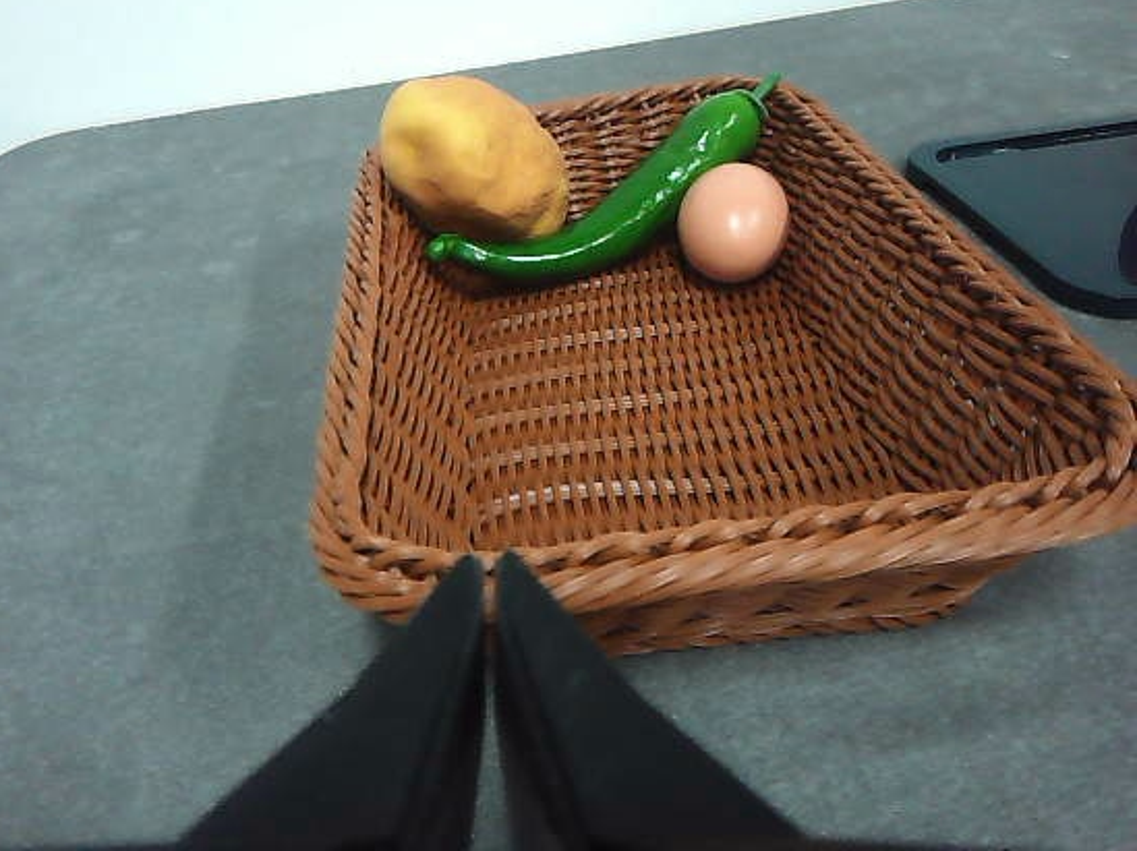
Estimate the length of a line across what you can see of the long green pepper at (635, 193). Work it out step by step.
Actual size ≈ 13.7 cm
Opposite edges: (481, 273), (762, 128)
Size in pixels = √((762 − 481)² + (273 − 128)²) = 316 px
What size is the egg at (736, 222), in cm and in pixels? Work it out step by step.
Actual size ≈ 4.3 cm
Opposite edges: (676, 222), (788, 222)
Size in pixels = 788 − 676 = 112 px
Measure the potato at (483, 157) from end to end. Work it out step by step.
Actual size ≈ 7.5 cm
Opposite edges: (380, 157), (562, 157)
Size in pixels = 562 − 380 = 182 px
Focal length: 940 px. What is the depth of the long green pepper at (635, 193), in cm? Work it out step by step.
Distance = focal length × actual size ÷ size in pixels = 940 × 13.7 ÷ 316 = 40.8 cm
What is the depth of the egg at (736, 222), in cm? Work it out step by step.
Distance = focal length × actual size ÷ size in pixels = 940 × 4.3 ÷ 112 = 36.1 cm
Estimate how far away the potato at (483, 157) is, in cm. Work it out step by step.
Distance = focal length × actual size ÷ size in pixels = 940 × 7.5 ÷ 182 = 38.7 cm
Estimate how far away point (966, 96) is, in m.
0.55
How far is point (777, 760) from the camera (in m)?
0.22
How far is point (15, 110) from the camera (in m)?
0.67
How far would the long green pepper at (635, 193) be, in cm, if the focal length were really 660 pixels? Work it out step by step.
Distance = focal length × actual size ÷ size in pixels = 660 × 13.7 ÷ 316 = 28.6 cm
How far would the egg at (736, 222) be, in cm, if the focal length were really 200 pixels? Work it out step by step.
Distance = focal length × actual size ÷ size in pixels = 200 × 4.3 ÷ 112 = 7.7 cm
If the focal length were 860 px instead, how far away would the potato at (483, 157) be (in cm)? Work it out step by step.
Distance = focal length × actual size ÷ size in pixels = 860 × 7.5 ÷ 182 = 35.4 cm
